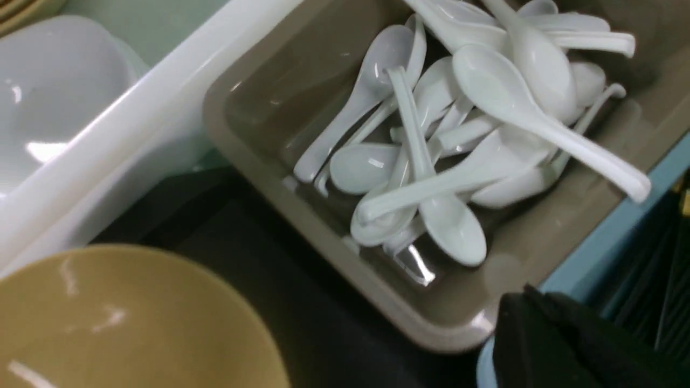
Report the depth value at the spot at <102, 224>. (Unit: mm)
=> Roughly 338 millimeters
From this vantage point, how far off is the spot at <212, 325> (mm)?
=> Roughly 322 millimeters
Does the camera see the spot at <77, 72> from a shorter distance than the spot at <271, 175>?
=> Nope
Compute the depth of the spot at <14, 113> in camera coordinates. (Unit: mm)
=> Roughly 342 millimeters
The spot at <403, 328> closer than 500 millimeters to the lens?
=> Yep
